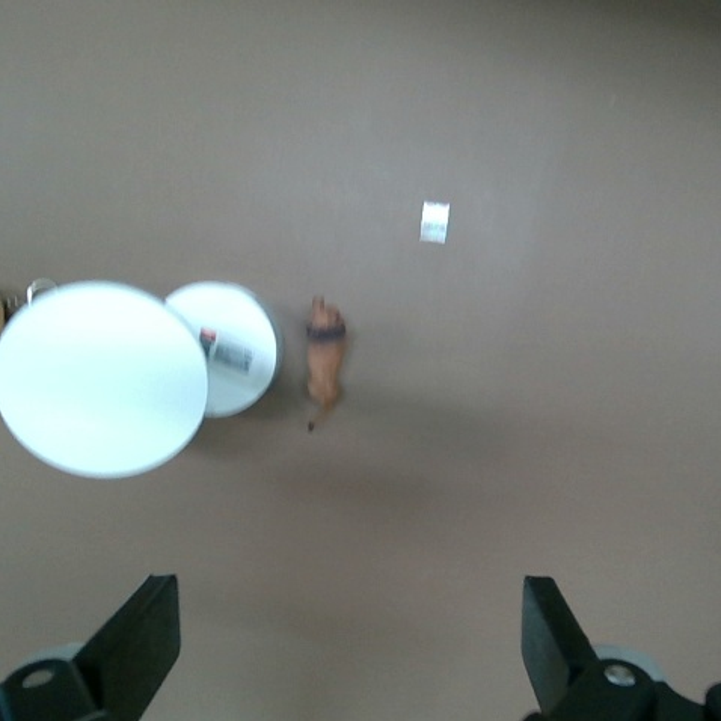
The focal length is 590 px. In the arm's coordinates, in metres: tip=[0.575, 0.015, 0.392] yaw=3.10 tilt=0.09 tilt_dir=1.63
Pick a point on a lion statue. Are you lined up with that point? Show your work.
Lion statue: at (325, 353)
Where the gripper would land: (375, 360)
Gap right in the picture: about -0.043 m
Gap up in the picture: about 0.015 m
Picture right, in the arm's axes = (cos(yaw), sin(yaw)) = (cos(3.10), sin(3.10)) = (-0.999, 0.042)
Picture up, in the arm's axes = (-sin(yaw), cos(yaw)) = (-0.042, -0.999)
Move = gap right * picture right + gap up * picture up = -0.043 * (-0.999, 0.042) + 0.015 * (-0.042, -0.999) = (0.042, -0.017) m
New position = tip + move = (0.575, 0.015) + (0.042, -0.017) = (0.617, -0.002) m
Length of the move = sqrt(0.042^2 + (-0.017)^2) = 0.045 m
Lined up (within 0.02 m)? 0.045 >= 0.02, so no
